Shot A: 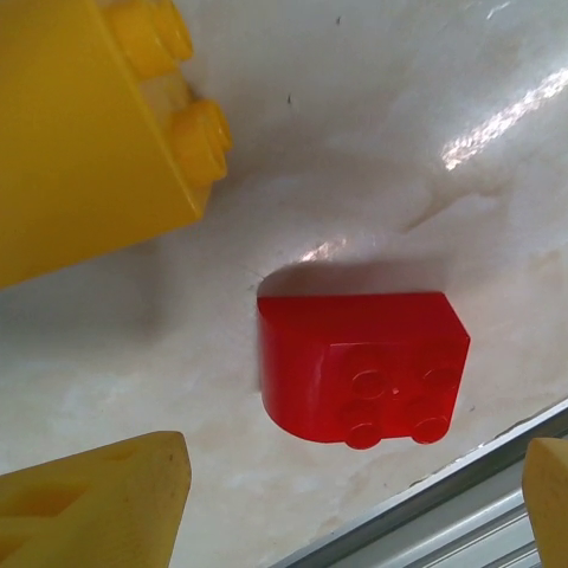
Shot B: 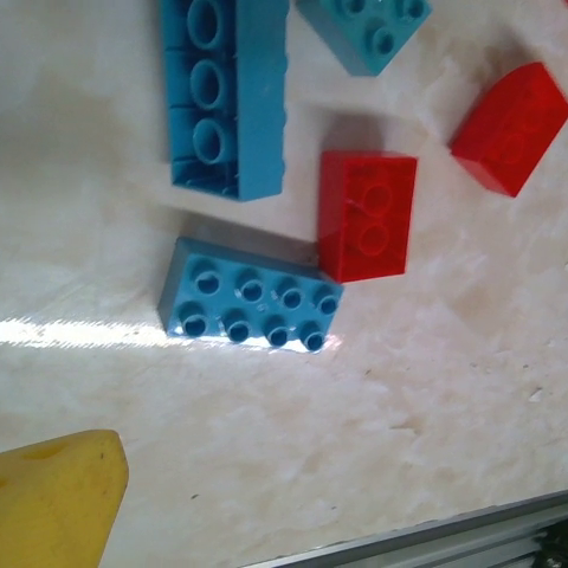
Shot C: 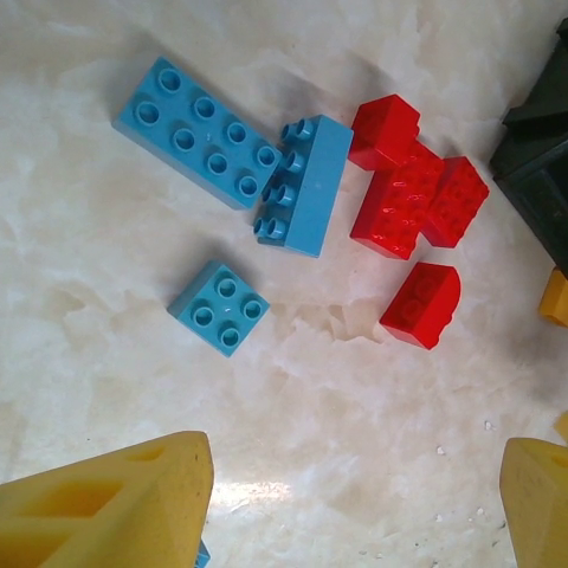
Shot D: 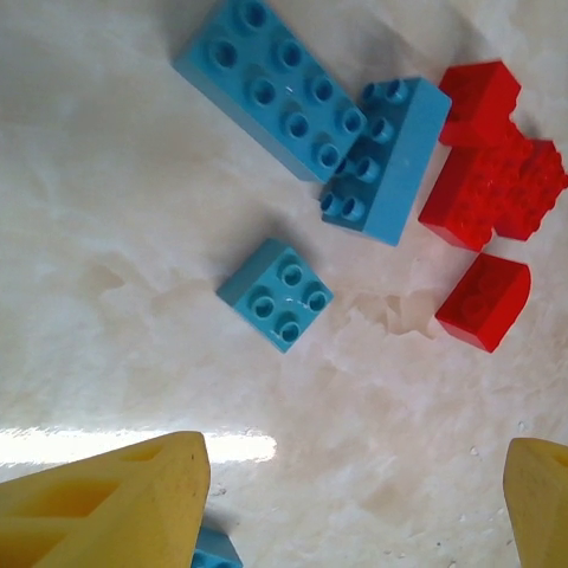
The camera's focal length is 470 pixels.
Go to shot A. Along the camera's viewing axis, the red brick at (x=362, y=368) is 4.1 inches out.
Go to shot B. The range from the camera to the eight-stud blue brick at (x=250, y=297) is 6.6 inches.
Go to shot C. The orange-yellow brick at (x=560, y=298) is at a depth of 14.4 inches.
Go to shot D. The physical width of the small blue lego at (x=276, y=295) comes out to 1.4 inches.
